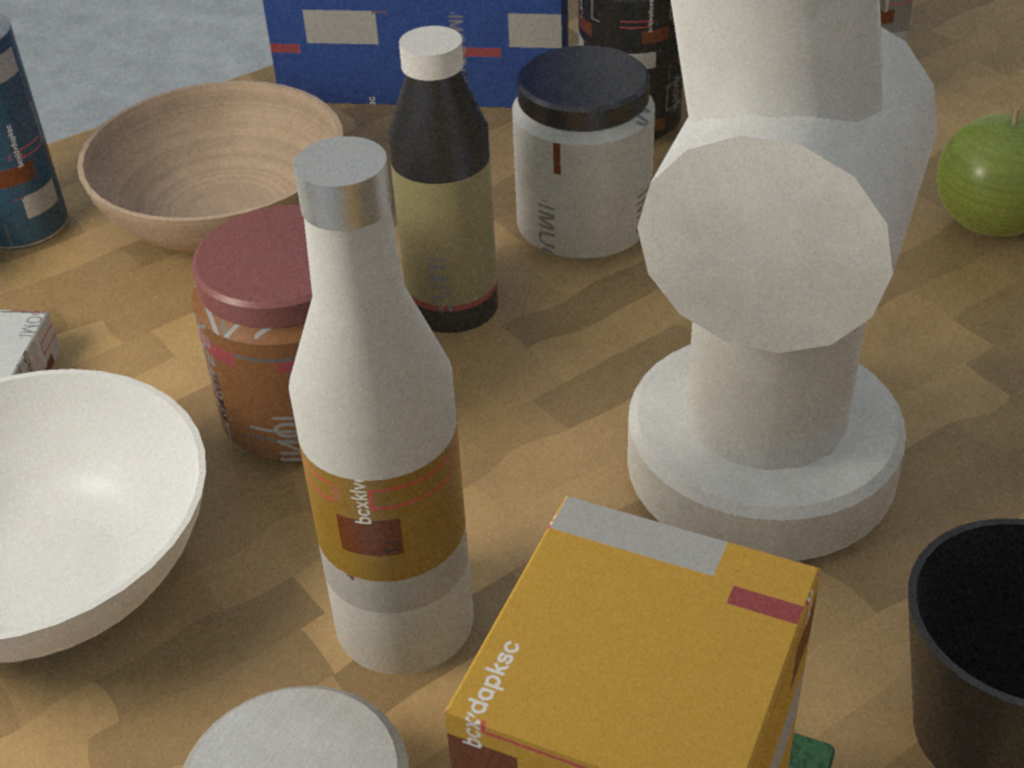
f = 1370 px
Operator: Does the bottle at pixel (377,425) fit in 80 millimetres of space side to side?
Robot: yes
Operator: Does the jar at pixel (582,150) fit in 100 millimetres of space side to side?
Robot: yes
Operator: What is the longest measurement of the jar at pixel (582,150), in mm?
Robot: 119 millimetres
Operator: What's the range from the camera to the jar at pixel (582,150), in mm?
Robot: 729 millimetres
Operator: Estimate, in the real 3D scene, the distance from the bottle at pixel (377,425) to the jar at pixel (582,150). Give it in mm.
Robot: 299 millimetres
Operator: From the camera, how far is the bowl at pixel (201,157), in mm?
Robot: 860 millimetres
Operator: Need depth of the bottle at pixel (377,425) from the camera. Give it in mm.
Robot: 478 millimetres
